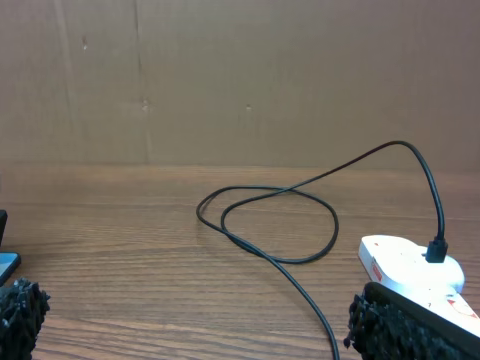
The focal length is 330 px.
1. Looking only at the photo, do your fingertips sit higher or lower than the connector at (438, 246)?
lower
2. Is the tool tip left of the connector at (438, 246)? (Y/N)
Y
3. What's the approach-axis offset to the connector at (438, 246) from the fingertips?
16.1 cm
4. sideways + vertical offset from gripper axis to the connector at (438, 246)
20.4 cm right; 9.9 cm down
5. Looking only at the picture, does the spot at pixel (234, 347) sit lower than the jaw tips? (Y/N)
Y
